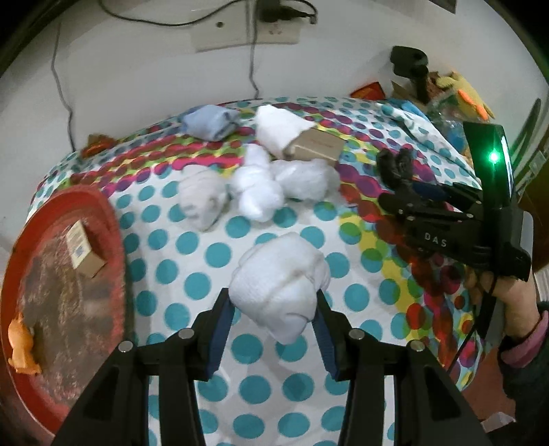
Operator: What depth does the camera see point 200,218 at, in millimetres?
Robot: The depth is 177mm.
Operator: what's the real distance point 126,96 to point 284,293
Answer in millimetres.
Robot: My estimate is 394mm.
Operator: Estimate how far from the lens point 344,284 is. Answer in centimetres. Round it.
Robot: Its depth is about 17cm.
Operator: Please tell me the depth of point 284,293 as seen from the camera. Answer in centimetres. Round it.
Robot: 9cm from the camera.
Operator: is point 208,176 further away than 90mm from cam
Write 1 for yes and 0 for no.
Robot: 1
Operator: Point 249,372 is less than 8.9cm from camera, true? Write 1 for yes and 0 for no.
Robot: 0
